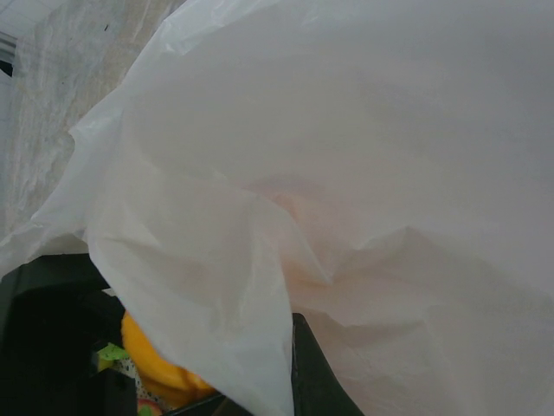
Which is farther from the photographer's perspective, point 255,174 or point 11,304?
point 255,174

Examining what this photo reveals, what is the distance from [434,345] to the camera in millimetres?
185

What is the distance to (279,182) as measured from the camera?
0.239m

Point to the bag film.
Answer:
(346,173)

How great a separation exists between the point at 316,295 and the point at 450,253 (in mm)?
83

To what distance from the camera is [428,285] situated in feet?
0.635

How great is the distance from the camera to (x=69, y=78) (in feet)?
1.647

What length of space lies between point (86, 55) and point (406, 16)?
1.484 ft

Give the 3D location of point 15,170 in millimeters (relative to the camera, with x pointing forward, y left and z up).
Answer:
(600, 475, 68)

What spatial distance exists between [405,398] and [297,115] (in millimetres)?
187

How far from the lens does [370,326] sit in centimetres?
20.0

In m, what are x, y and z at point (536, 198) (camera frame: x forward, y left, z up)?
(0.170, -0.130, 0.005)

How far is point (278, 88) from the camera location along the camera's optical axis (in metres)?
0.242

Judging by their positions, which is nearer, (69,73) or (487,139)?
(487,139)

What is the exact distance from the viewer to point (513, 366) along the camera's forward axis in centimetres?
16.6

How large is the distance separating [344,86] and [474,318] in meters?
0.161

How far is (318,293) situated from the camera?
0.217 meters

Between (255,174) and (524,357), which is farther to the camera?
(255,174)
